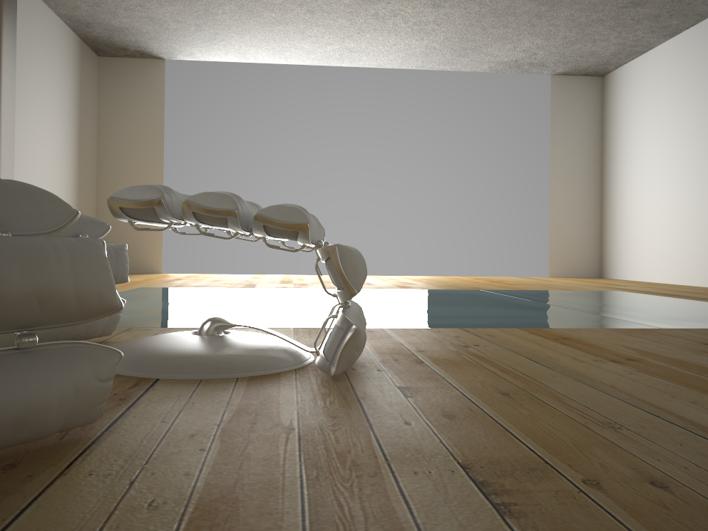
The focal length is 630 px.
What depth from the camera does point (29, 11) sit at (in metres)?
5.22

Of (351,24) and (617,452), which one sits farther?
(351,24)

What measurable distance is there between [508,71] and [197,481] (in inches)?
293

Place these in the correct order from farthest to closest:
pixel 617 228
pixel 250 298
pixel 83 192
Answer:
1. pixel 617 228
2. pixel 83 192
3. pixel 250 298

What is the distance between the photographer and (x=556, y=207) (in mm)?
7626

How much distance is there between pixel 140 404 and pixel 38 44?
5328 millimetres

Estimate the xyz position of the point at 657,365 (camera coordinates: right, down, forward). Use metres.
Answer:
(0.78, 0.26, 1.65)

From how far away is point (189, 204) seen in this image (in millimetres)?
1372

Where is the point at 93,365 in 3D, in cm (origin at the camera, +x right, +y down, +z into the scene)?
(-38, 15, 93)

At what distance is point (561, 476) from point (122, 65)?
7.37 meters

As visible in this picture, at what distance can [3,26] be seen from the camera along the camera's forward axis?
16.3ft

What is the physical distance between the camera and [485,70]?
7450 millimetres

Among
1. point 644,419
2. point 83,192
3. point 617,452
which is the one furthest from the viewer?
point 83,192

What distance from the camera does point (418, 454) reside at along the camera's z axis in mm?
899

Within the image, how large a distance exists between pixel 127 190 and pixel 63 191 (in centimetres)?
528

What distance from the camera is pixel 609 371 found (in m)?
1.55

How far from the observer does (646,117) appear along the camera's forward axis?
264 inches

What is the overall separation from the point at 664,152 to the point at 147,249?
5.63 m

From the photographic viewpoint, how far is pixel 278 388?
4.29ft

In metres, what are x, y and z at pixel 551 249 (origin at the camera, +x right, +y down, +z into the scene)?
(2.38, -0.20, 7.63)

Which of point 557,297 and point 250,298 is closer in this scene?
point 250,298

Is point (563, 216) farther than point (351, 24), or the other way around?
point (563, 216)

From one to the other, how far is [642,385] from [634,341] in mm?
767
